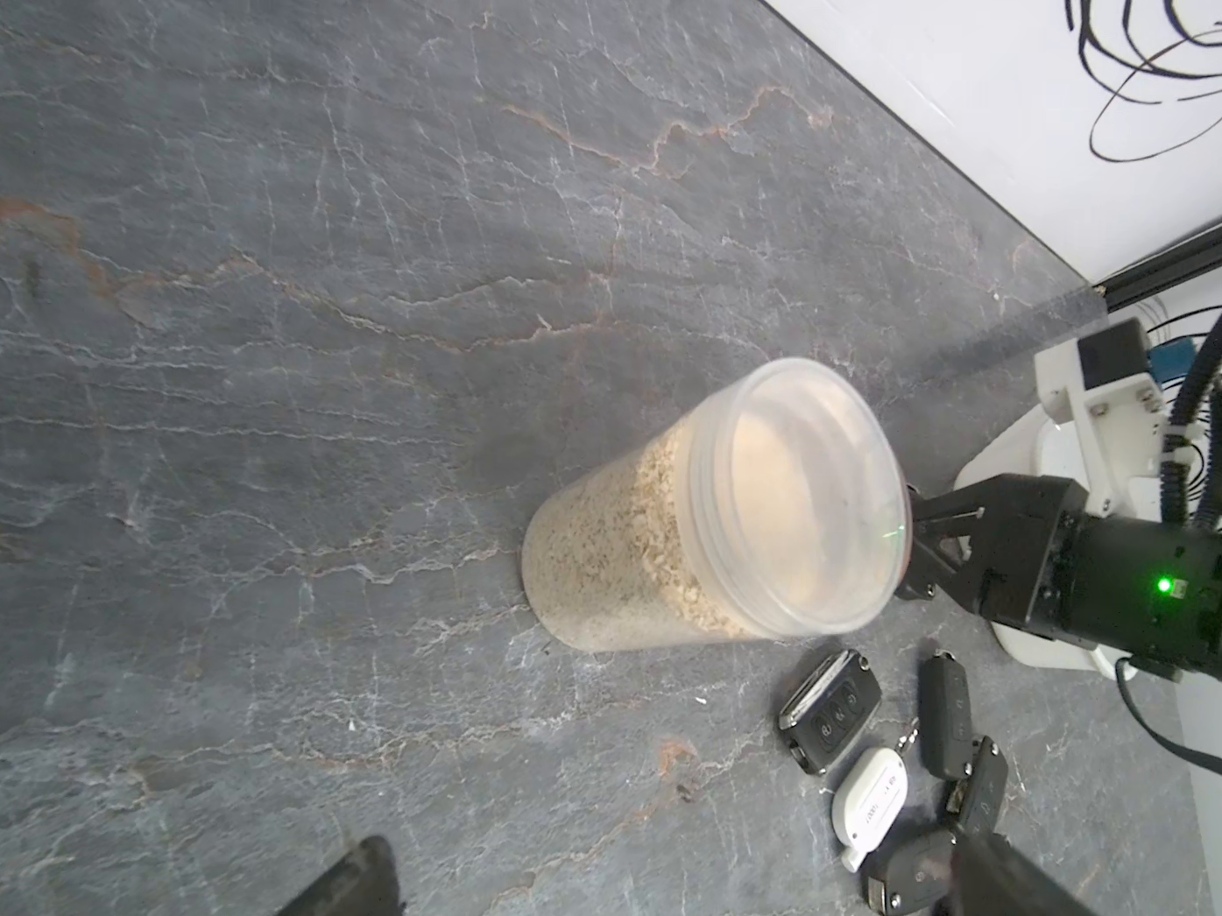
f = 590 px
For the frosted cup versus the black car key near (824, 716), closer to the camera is the frosted cup.
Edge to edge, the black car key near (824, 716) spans 4 cm.
